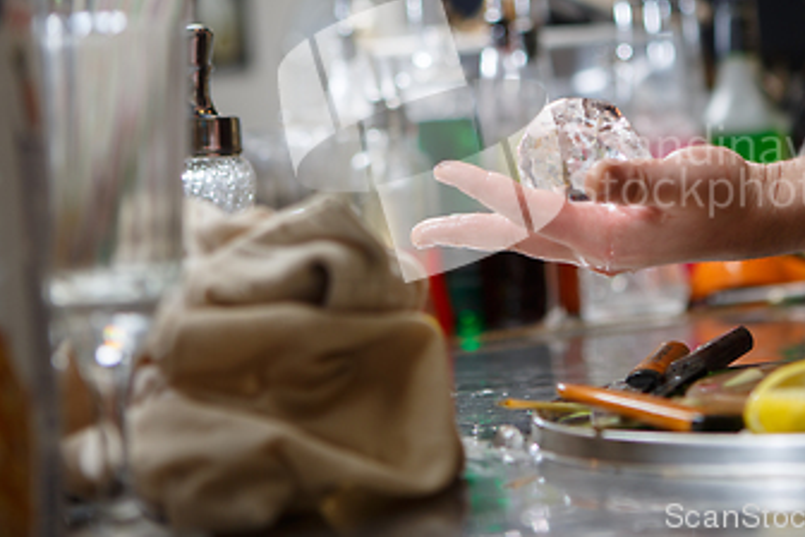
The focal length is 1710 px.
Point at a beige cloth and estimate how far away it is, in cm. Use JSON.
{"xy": [288, 375], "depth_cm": 72.2}
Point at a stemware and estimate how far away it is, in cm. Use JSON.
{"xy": [111, 178], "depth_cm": 69.6}
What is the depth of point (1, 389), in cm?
65.0
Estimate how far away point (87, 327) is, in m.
0.700
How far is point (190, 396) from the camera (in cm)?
71.2
